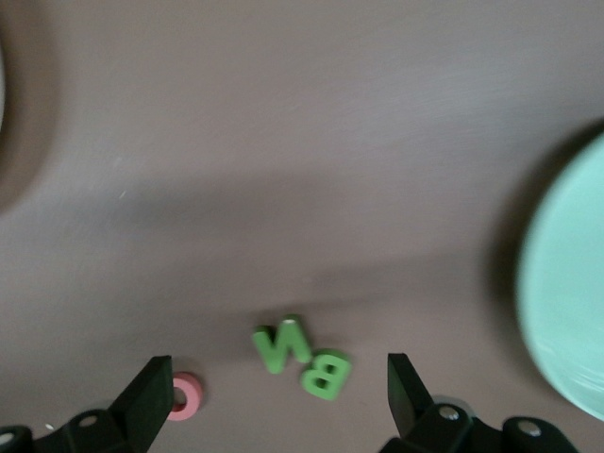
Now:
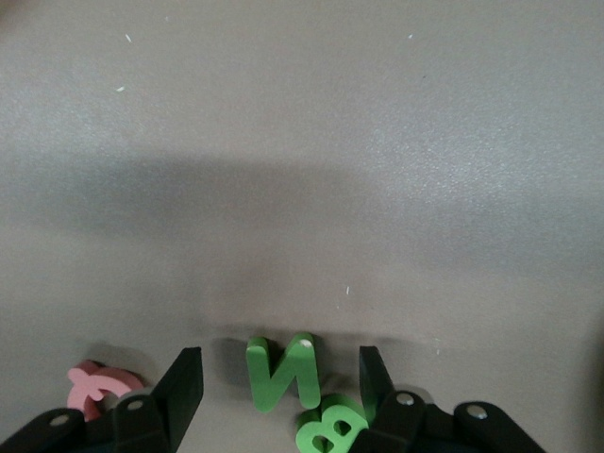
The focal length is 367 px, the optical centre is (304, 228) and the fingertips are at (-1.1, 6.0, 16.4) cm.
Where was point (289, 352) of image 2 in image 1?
[281, 330]
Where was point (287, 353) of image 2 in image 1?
[280, 330]
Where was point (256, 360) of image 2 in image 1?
[259, 340]
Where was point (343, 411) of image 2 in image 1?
[330, 359]
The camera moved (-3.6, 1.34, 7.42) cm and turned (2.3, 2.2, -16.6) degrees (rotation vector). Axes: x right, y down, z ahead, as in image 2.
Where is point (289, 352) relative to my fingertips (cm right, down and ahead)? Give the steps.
In image 1: (281, 330)
Lens distortion: small
With the camera's turn undone = (281, 330) rotated by (-2.3, -2.2, 16.6) degrees = (236, 333)
Shift in x = 236 - 289 = -53 px
Pixels from centre = 236 - 304 = -68 px
Depth = (focal length * move right - pixels from centre * move ahead) / shift = (367 * (-3.6) - (-68) * 7.42) / (-53) = (-1321.2 - (-504.56)) / (-53) = -816.64 / (-53) = 15.4 cm
Right of the camera = (x - centre x) * depth / focal length = (289 - 304) * 15.4 / 367 = -0.6 cm
Down from the camera = (y - centre y) * depth / focal length = (352 - 228) * 15.4 / 367 = 5.2 cm
Offset = (right, down, depth) - fingertips = (-0.6, 5.2, 15.4) - (-1.1, 6.0, 16.4) = (0.5, -0.8, -1.0) cm
Would the fingertips close on that exact spot? yes
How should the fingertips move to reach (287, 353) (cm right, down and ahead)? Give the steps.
In image 1: (280, 330)
Lens distortion: small
With the camera's turn undone = (280, 330) rotated by (-2.3, -2.2, 16.6) degrees = (235, 333)
Shift in x = 235 - 287 = -52 px
Pixels from centre = 235 - 304 = -69 px
Depth = (focal length * move right - pixels from centre * move ahead) / shift = (367 * (-3.6) - (-69) * 7.42) / (-52) = (-1321.2 - (-511.98)) / (-52) = -809.22 / (-52) = 15.6 cm
Right of the camera = (x - centre x) * depth / focal length = (287 - 304) * 15.6 / 367 = -0.7 cm
Down from the camera = (y - centre y) * depth / focal length = (353 - 228) * 15.6 / 367 = 5.3 cm
Offset = (right, down, depth) - fingertips = (-0.7, 5.3, 15.6) - (-1.1, 6.0, 16.4) = (0.4, -0.7, -0.8) cm
Would the fingertips close on that exact spot? yes
